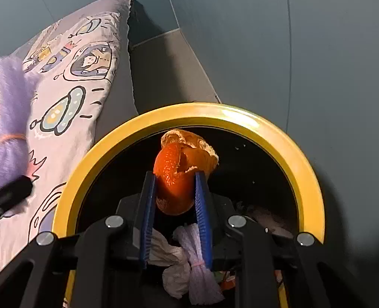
Operator: Check which of point (92, 123) and the orange peel near (179, 171) is farther from the camera.
Robot: It's point (92, 123).
Operator: Estimate the distance from the camera to point (221, 221). I need it in centimetres.
Robot: 8.8 cm from the camera.
Operator: the depth at point (164, 273)? I need it in centimetres.
Robot: Maybe 35.0 cm.
Operator: Relative to the camera, is point (92, 185) nearer than point (204, 36)? Yes or no?
Robot: Yes.
Operator: Which of point (212, 23) and point (348, 166) is at the front, depth-wise?
Robot: Point (348, 166), I think.
Operator: Find the distance between the orange peel near (179, 171) and point (164, 273). I need it in centimetres.
Robot: Approximately 29.9 cm.
